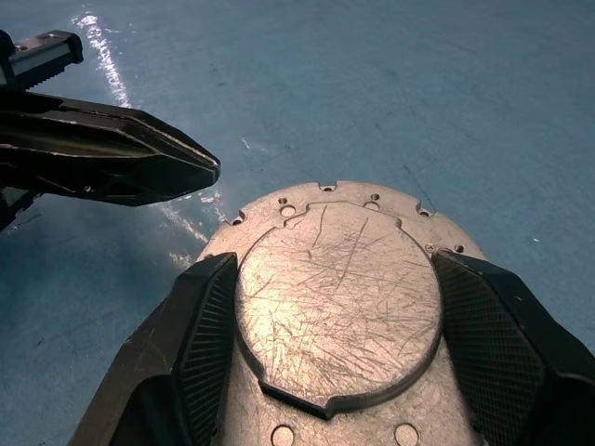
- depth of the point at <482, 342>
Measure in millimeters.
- 76 mm
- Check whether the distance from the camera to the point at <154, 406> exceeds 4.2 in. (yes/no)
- No
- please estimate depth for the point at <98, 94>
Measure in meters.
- 0.220 m
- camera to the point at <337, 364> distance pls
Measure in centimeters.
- 8.3 cm
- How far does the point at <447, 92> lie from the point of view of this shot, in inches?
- 8.4 in
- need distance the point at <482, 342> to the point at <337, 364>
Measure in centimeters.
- 3.2 cm
